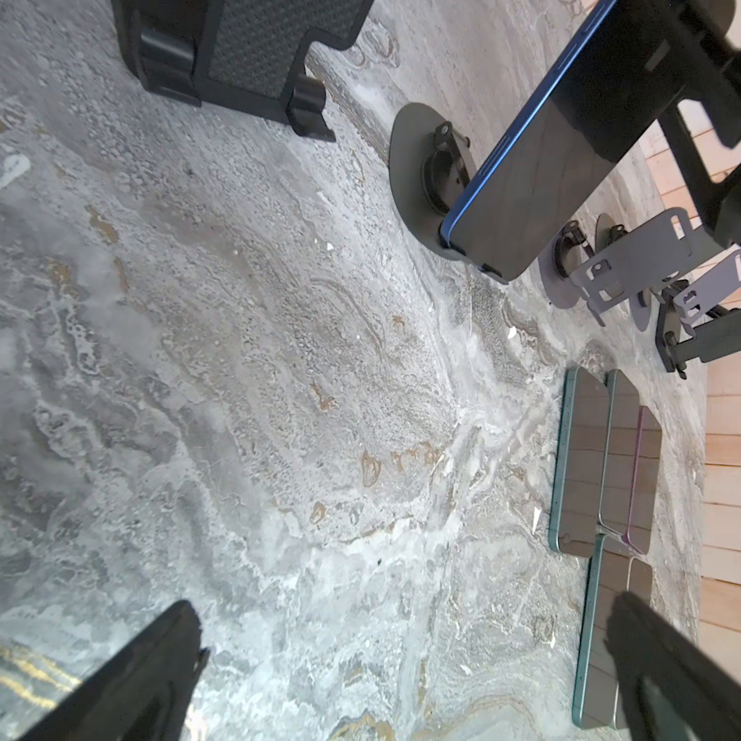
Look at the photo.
[request] Under 35 centimetres from my fingertips to the blue phone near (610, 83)?
[reply] Yes
